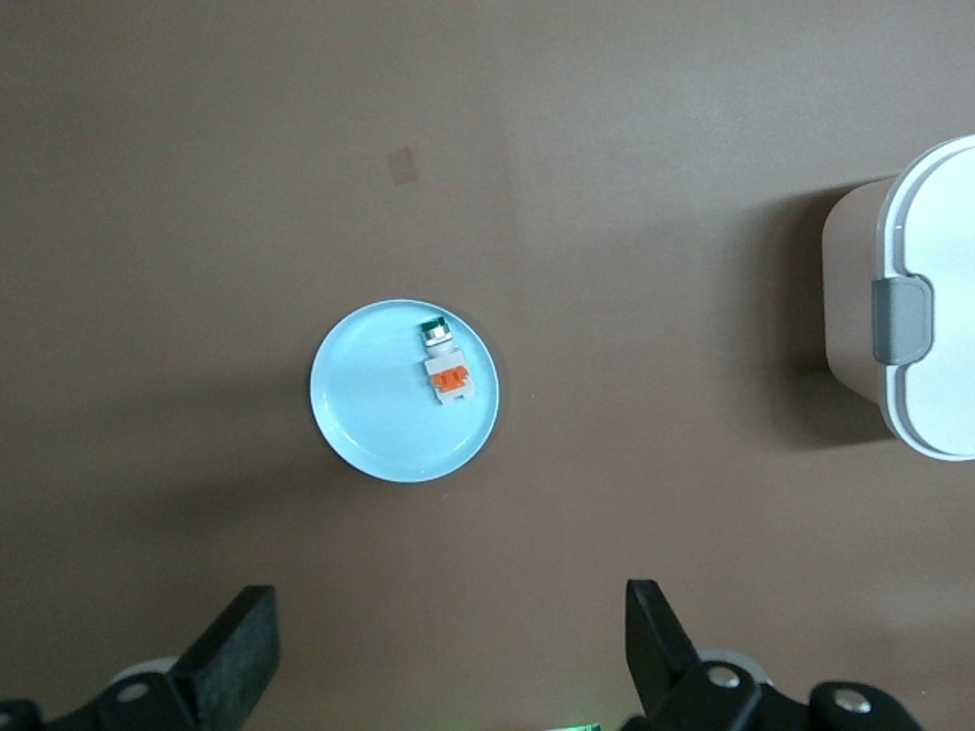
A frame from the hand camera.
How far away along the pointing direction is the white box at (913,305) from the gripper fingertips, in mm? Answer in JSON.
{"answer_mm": 262}
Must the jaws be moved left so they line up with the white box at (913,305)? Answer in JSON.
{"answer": false}
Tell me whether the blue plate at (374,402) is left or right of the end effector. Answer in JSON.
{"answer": "left"}
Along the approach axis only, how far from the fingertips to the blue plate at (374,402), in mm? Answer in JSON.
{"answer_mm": 427}
